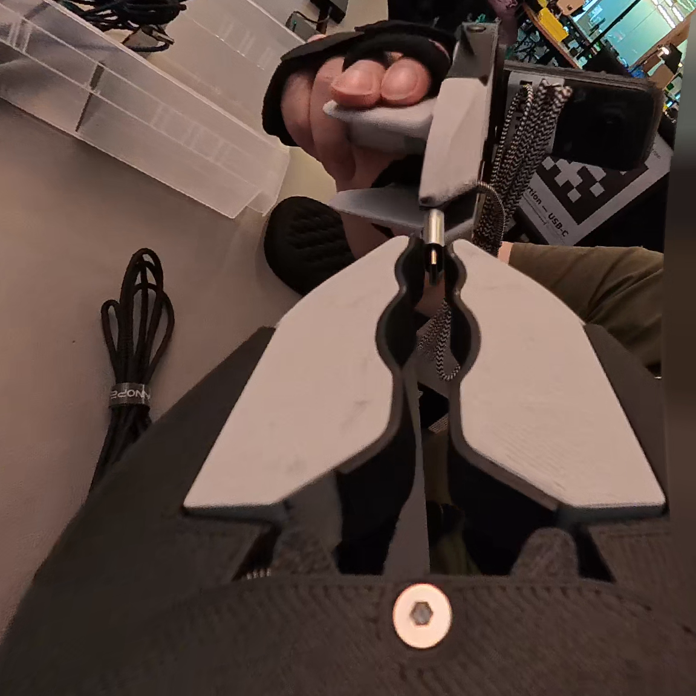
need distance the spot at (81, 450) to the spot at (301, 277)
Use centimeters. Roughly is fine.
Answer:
21 centimeters
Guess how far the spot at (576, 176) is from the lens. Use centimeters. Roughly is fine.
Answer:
77 centimeters
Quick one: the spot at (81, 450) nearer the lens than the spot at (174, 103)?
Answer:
yes
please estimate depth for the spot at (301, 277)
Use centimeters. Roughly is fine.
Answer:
46 centimeters
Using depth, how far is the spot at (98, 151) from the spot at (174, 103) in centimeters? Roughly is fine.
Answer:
9 centimeters
